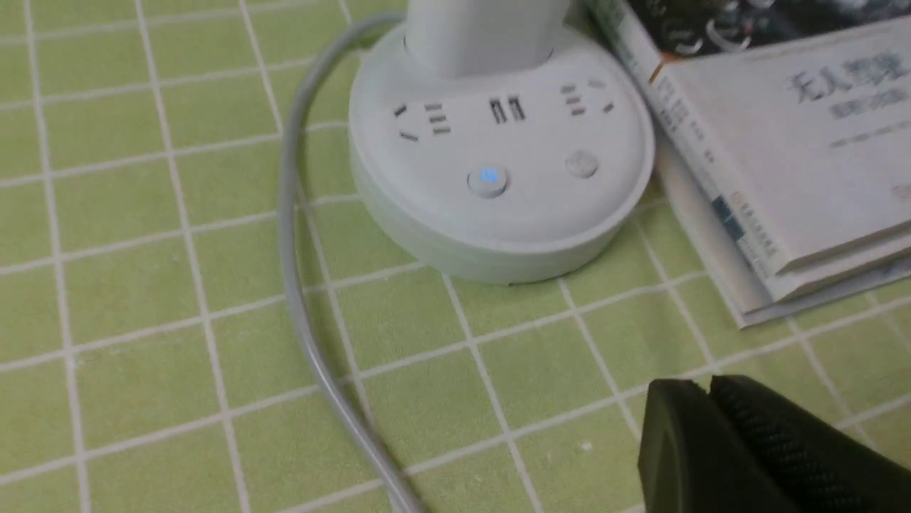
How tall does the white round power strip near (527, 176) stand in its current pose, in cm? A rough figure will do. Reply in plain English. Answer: It's 3 centimetres tall.
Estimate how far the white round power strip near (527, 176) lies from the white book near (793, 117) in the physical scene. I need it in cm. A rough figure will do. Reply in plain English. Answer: Just about 13 centimetres.
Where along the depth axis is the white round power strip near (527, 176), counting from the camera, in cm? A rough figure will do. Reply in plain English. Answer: That's 26 centimetres.
